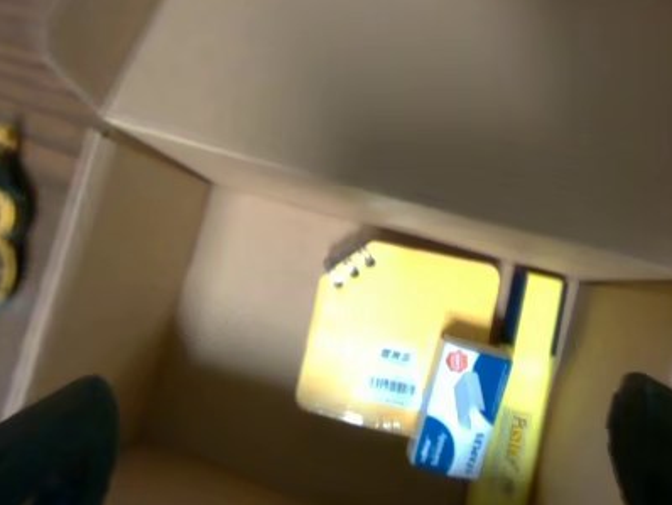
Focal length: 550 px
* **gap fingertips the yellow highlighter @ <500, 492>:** 17.1 cm.
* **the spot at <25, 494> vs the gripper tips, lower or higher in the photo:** Lower.
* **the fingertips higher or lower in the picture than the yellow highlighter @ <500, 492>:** Higher.
